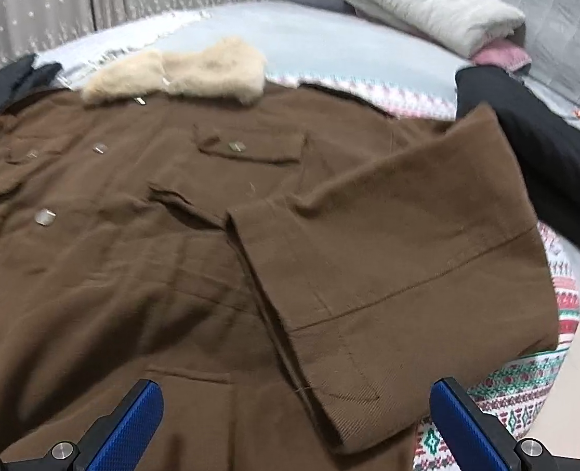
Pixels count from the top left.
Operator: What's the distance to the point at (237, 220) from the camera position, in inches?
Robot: 7.0
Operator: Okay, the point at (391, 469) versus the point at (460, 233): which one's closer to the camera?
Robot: point at (391, 469)
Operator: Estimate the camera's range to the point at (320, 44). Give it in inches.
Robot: 25.1
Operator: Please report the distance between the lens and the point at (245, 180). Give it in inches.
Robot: 10.1
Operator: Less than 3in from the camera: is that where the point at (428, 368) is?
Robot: no
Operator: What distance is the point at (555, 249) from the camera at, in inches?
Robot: 9.8
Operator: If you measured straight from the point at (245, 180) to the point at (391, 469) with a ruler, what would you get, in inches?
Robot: 8.9
